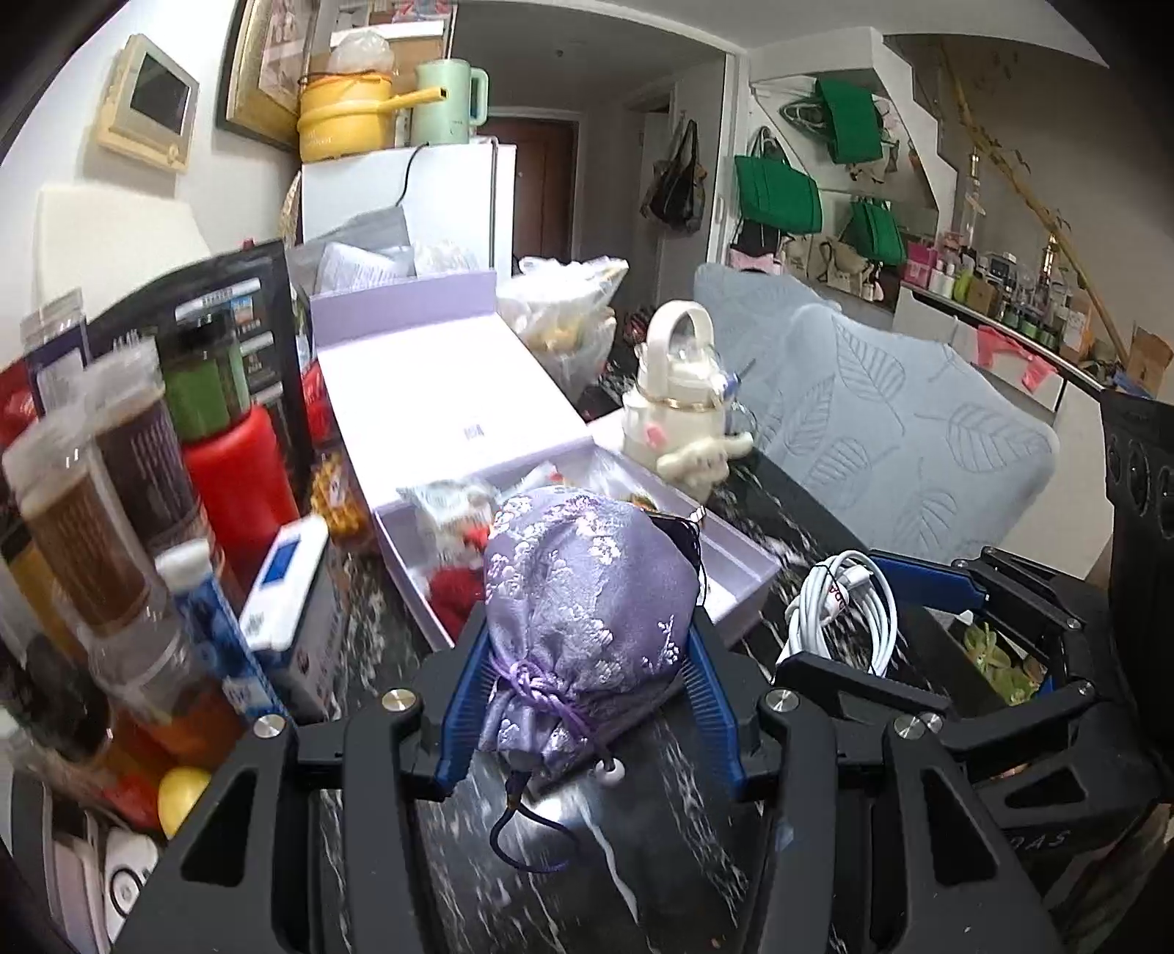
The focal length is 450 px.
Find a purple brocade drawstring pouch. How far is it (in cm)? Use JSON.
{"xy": [588, 591], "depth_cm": 10.1}
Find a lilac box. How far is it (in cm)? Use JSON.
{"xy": [438, 392], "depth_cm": 40.9}
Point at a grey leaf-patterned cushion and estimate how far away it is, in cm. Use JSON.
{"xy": [886, 425], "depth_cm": 50.0}
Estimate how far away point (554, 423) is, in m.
0.432
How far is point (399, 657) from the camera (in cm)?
28.5
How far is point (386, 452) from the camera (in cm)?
35.3
